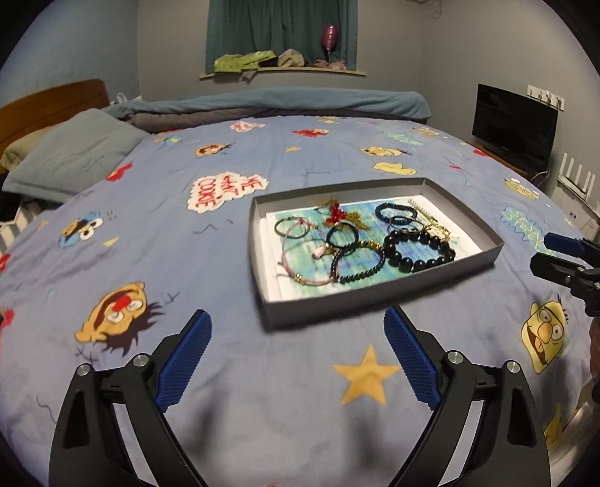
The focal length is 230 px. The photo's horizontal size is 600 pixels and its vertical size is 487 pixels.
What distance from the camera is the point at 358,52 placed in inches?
66.66

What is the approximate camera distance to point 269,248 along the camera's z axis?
0.903 ft

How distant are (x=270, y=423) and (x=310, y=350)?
68 mm

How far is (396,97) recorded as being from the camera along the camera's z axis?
1041 millimetres

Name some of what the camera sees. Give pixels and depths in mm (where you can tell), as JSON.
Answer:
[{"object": "large black bead bracelet", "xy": [420, 249]}, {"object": "blue cartoon-print bedspread", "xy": [185, 263], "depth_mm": 258}, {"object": "small dark bead bracelet", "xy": [359, 264]}, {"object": "blue bead bracelet", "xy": [395, 211]}, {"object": "TV", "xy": [513, 122]}, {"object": "red bead ornament", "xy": [337, 213], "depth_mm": 319}]

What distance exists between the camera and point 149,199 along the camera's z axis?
0.382 metres

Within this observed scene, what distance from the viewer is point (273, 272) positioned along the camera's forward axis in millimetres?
243

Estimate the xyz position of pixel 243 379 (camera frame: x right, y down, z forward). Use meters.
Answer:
(-0.042, 0.103, 0.151)

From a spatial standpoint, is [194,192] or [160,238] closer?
[160,238]

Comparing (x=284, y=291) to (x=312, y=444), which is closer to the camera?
(x=312, y=444)

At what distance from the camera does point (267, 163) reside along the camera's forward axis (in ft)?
1.686

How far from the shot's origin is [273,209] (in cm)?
33.1

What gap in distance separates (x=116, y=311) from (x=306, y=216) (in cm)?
27.4

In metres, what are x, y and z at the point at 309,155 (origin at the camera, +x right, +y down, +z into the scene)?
(0.024, -0.218, 0.549)

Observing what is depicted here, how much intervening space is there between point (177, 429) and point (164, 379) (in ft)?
0.349

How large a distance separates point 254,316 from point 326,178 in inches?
12.11

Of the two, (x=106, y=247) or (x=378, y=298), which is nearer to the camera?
(x=378, y=298)

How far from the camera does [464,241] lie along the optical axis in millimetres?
267
